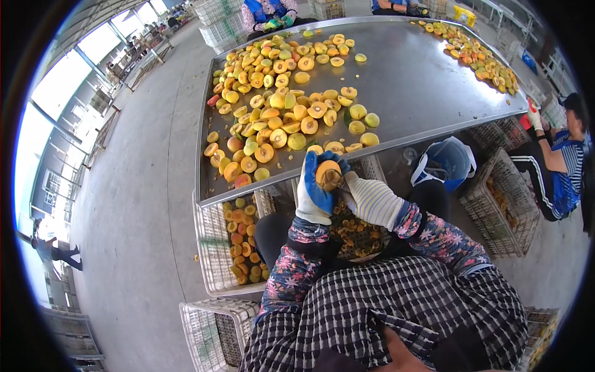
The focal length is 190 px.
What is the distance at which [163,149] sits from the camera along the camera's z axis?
5.053 ft

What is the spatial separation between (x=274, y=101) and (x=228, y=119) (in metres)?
0.297

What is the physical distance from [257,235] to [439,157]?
1.008 m

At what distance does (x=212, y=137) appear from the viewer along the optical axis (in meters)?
0.741

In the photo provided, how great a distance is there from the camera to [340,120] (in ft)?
2.227

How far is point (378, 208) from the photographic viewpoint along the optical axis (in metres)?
0.351

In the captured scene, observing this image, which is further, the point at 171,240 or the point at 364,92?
the point at 171,240

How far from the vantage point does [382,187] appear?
368 mm

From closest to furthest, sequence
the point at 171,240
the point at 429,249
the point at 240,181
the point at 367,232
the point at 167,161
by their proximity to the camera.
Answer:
the point at 429,249 → the point at 240,181 → the point at 367,232 → the point at 171,240 → the point at 167,161

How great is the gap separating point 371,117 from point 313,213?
1.502ft

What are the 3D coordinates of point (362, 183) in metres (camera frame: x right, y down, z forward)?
(0.113, -0.013, 0.369)

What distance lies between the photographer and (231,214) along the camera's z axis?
103.7 cm

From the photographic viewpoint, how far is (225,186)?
67.4 cm

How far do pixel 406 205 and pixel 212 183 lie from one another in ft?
2.201

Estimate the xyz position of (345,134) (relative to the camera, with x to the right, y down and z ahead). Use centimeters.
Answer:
(14.1, -19.7, 65.2)

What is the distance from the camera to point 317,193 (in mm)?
361

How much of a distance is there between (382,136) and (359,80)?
0.312m

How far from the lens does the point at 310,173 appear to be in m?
0.360

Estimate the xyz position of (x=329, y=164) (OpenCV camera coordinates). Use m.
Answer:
(0.049, -0.052, 0.392)

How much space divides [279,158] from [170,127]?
183.4 centimetres

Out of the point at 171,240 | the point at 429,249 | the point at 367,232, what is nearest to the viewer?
the point at 429,249
